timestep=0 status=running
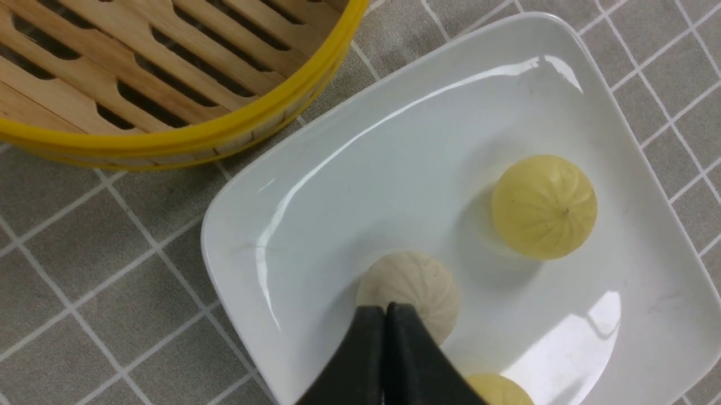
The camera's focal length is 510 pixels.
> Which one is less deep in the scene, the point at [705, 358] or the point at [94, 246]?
the point at [94, 246]
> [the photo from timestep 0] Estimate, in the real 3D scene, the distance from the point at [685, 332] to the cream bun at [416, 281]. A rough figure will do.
186 millimetres
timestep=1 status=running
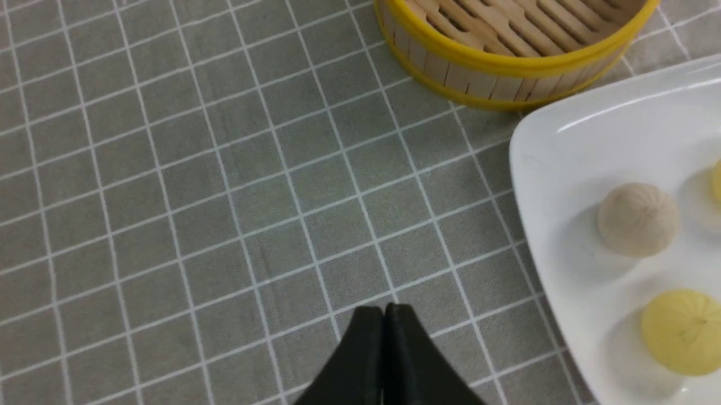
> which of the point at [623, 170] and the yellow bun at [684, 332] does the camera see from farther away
the point at [623, 170]
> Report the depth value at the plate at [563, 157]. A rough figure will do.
399 millimetres
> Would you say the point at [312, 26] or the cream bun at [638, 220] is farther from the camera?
the point at [312, 26]
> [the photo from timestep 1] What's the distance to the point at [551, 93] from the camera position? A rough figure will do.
390 millimetres
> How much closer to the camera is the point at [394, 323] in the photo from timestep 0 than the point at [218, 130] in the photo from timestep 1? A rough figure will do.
320 millimetres
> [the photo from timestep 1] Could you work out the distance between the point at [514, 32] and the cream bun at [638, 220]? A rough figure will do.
177 millimetres
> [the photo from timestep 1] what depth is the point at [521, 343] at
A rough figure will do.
364 millimetres
